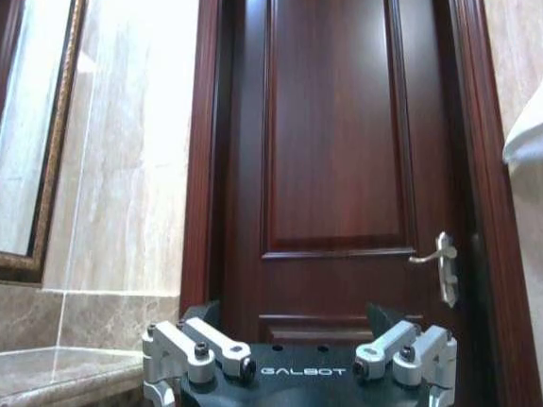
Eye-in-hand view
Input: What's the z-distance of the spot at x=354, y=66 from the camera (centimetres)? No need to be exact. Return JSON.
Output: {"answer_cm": 97}
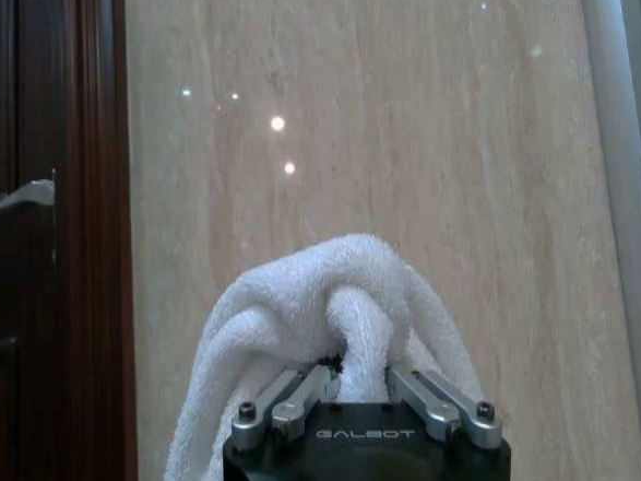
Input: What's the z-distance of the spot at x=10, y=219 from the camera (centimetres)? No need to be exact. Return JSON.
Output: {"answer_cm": 44}
